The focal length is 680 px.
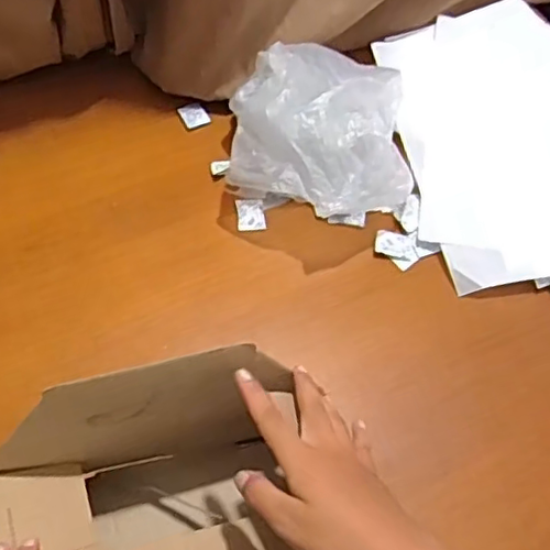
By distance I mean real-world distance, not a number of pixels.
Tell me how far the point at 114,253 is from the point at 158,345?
4.47 inches

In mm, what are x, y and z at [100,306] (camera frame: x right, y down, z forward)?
(-172, 32, 652)

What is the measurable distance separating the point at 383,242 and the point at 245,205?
152mm

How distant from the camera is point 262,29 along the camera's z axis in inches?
29.06

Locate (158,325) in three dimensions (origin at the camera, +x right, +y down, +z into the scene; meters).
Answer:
(-0.114, 0.050, 0.647)

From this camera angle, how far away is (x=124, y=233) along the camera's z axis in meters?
0.693

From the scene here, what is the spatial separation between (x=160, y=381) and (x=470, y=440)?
1.066ft

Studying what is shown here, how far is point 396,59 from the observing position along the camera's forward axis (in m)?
1.068

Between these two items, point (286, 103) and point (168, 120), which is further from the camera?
point (168, 120)

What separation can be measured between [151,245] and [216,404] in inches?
9.21

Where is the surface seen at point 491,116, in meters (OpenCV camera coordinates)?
(0.308, -0.225, 1.017)

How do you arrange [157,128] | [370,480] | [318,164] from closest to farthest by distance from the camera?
[370,480]
[318,164]
[157,128]

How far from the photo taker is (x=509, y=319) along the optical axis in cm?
68.2

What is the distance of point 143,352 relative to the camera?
0.629 meters

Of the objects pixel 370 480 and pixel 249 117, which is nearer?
pixel 370 480

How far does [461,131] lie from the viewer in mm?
1052

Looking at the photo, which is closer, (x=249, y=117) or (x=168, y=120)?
(x=249, y=117)

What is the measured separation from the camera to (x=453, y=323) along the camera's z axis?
0.687 meters

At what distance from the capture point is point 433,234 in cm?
111.0

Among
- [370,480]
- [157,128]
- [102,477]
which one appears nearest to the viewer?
[370,480]

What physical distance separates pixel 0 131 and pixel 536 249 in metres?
0.747

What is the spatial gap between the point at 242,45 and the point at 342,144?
172 mm

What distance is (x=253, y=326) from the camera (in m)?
0.668
